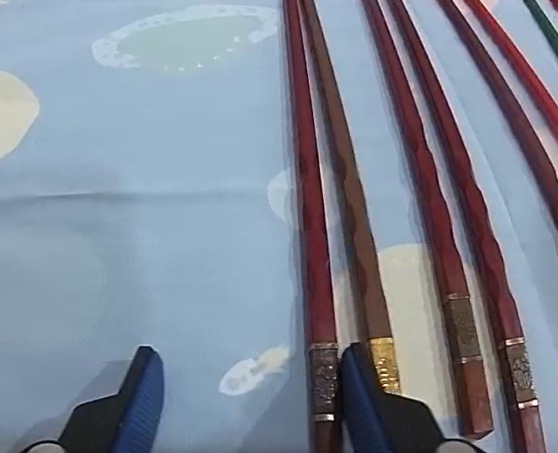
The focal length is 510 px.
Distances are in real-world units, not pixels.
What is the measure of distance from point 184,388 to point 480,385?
0.078 metres

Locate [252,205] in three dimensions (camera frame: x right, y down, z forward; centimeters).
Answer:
(-0.8, -0.6, 14.9)

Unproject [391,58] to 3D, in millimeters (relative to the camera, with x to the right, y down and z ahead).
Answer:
(43, -63, 182)

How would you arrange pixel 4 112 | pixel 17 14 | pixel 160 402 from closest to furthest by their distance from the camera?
pixel 160 402, pixel 4 112, pixel 17 14

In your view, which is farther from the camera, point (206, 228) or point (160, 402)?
point (206, 228)

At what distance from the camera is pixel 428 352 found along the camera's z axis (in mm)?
131

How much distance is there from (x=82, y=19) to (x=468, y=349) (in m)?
0.184

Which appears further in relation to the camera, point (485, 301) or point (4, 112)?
point (4, 112)

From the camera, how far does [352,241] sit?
14.5 cm

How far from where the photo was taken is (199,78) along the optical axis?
172 millimetres

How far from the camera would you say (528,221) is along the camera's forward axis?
154 mm

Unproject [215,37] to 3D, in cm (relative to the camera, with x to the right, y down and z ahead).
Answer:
(-2.3, -7.2, 18.3)

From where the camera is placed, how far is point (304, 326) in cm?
13.2

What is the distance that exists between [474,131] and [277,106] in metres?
0.070

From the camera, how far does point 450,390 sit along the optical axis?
12.6 centimetres

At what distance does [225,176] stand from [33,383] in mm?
81

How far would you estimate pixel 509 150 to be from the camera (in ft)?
0.552

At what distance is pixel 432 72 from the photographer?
0.591 feet

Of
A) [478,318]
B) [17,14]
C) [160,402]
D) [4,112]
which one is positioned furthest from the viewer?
[17,14]

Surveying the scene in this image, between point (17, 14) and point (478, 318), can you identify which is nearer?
point (478, 318)

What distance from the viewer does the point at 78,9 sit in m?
0.188

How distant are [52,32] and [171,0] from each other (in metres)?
0.051

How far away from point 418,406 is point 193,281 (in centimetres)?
6.9
